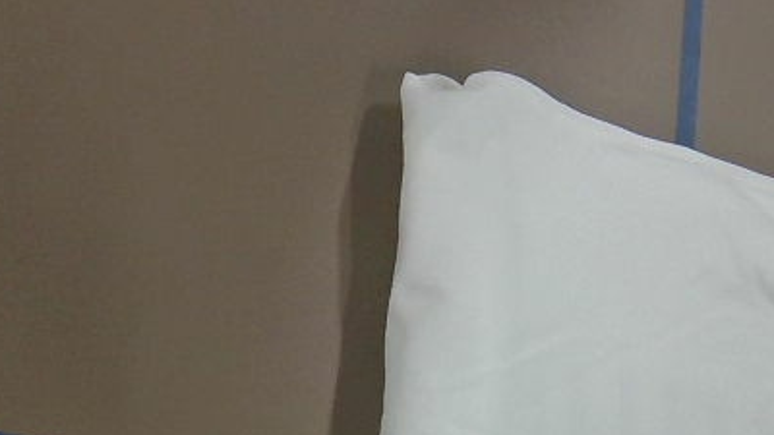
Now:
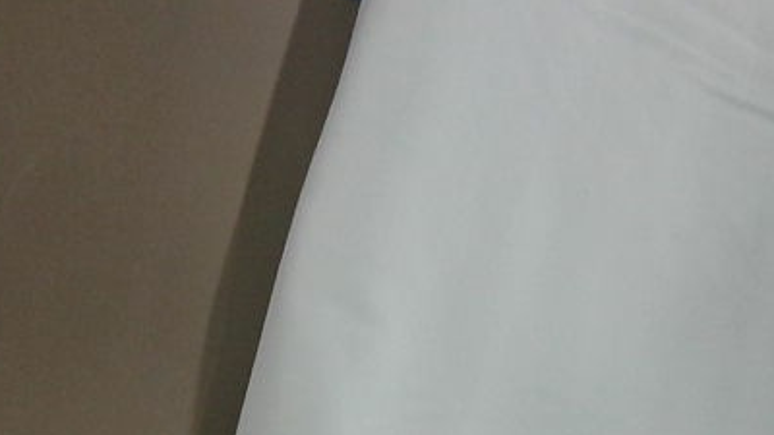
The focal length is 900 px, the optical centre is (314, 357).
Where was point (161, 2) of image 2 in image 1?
out of view
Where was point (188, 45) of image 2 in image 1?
out of view
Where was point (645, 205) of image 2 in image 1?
out of view
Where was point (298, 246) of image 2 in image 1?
out of view
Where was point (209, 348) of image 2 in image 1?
out of view
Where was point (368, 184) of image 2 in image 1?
out of view
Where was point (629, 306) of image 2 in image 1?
out of view
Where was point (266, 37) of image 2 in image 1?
out of view
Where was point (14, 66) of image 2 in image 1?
out of view
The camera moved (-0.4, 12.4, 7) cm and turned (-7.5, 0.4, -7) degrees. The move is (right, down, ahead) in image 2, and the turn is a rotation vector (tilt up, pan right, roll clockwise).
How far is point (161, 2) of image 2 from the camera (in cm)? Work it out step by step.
Match in image 1: out of view, so can't triangulate
Depth by eye: about 24.3 cm
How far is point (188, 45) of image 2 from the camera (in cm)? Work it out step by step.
Match in image 1: out of view, so can't triangulate
Depth by eye: about 24.5 cm
